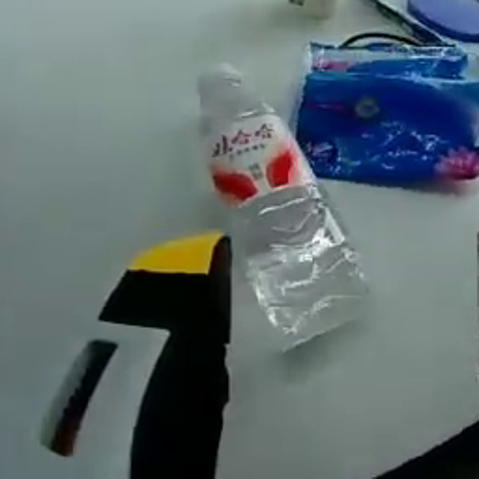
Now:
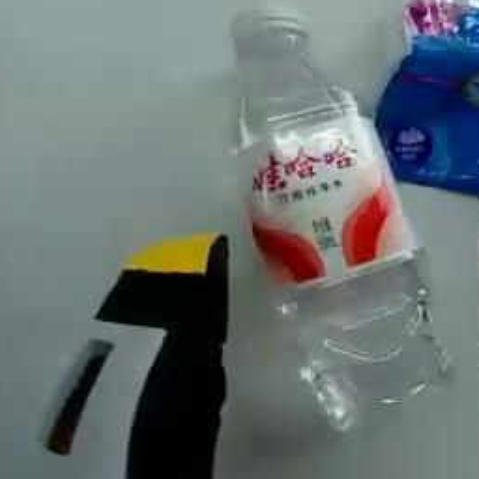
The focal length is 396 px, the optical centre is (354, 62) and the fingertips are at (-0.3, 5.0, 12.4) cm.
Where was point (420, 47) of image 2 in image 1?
[311, 79]
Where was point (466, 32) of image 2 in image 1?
[354, 76]
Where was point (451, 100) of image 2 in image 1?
[347, 118]
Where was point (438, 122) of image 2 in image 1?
[339, 134]
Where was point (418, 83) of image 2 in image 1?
[318, 108]
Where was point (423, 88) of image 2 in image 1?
[324, 112]
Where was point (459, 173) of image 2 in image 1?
[361, 168]
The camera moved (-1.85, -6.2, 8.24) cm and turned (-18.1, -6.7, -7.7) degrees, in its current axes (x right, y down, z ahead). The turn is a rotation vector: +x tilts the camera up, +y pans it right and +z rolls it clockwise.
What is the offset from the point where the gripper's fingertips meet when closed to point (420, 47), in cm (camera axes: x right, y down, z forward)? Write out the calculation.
Match in image 1: (311, 79)
Lens distortion: small
Corrected for the turn = (311, 79) rotated by (18.1, 6.7, 7.7) degrees = (364, -51)
Disparity in y = -51 - 47 = -98 px
Pixels from centre = -51 - 62 = -113 px
Depth = (focal length * move down - pixels from centre * move ahead) / disparity = (396 * (-6.2) - (-113) * 8.24) / (-98) = (-2455.2 - (-931.12)) / (-98) = -1524.08 / (-98) = 15.6 cm
Right of the camera = (x - centre x) * depth / focal length = (420 - 354) * 15.6 / 396 = 2.6 cm
Down from the camera = (y - centre y) * depth / focal length = (47 - 62) * 15.6 / 396 = -0.6 cm
From the fingertips = (right, down, depth) - fingertips = (2.6, -0.6, 15.6) - (-0.3, 5.0, 12.4) = (2.9, -5.6, 3.2) cm
Between the fingers? no
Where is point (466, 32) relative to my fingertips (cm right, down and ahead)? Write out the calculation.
Match in image 1: (354, 76)
Lens distortion: small
Corrected for the turn = (354, 76) rotated by (18.1, 6.7, 7.7) degrees = (408, -49)
Disparity in y = -49 - 32 = -81 px
Pixels from centre = -49 - 62 = -111 px
Depth = (focal length * move down - pixels from centre * move ahead) / disparity = (396 * (-6.2) - (-111) * 8.24) / (-81) = (-2455.2 - (-914.64)) / (-81) = -1540.56 / (-81) = 19.0 cm
Right of the camera: about 5.6 cm
Down from the camera: about -1.5 cm
From the fingertips = (right, down, depth) - fingertips = (5.6, -1.5, 19.0) - (-0.3, 5.0, 12.4) = (5.9, -6.5, 6.6) cm
Between the fingers? no
